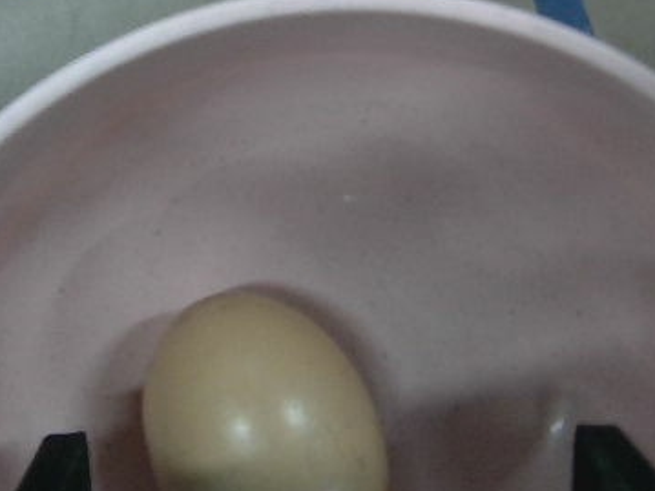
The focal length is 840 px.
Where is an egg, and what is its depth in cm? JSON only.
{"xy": [265, 444], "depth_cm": 14.4}
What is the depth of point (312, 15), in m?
0.11
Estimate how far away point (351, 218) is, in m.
0.17
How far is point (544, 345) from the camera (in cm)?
16.8
